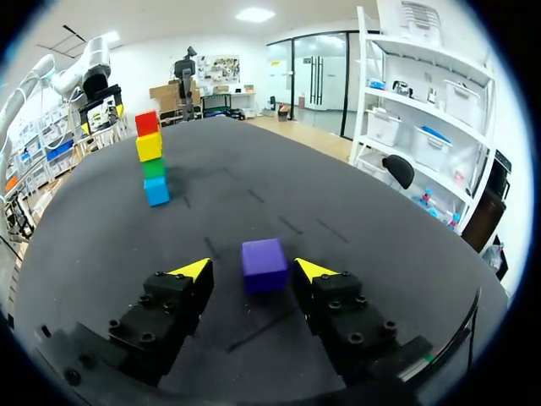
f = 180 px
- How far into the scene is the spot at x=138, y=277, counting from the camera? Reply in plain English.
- The spot at x=138, y=277 sits about 124 millimeters away.
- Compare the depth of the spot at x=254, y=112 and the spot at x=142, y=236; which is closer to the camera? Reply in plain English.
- The nearer one is the spot at x=142, y=236.
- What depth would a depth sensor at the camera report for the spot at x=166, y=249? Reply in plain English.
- About 155 millimeters.
